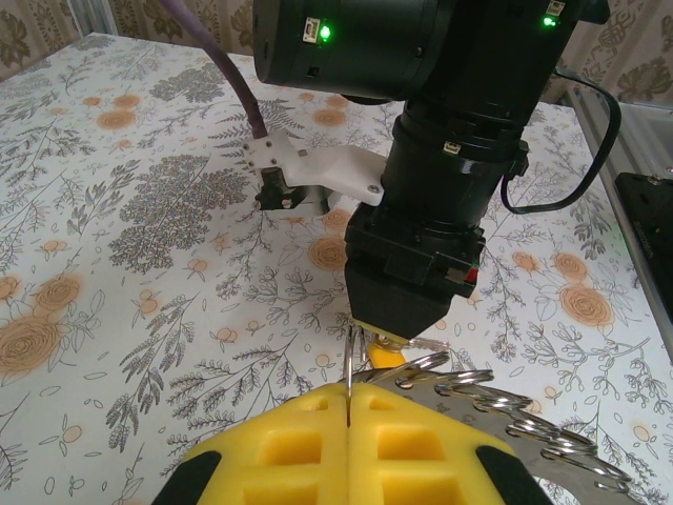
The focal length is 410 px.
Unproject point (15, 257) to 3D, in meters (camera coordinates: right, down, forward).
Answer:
(-0.249, 0.003, 0.311)

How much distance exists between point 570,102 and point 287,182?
51.8 centimetres

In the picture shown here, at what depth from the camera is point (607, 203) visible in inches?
15.98

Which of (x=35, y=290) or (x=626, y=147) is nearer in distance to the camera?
(x=35, y=290)

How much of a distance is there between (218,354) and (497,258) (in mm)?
234

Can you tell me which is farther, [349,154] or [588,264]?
[588,264]

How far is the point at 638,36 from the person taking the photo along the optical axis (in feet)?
1.705

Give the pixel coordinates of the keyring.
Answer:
(346,357)

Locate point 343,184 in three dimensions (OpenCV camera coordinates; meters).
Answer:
(0.002, -0.034, 0.206)

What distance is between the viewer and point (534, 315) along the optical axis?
1.007ft

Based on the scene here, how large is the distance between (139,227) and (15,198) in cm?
12.1

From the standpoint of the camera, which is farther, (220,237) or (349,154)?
(220,237)

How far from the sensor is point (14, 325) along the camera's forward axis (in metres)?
0.272

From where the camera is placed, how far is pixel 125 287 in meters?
0.299

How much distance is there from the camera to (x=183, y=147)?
42.4 centimetres

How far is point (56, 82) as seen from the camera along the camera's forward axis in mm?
500

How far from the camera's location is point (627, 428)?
0.826 ft

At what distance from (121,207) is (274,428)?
34.4 cm
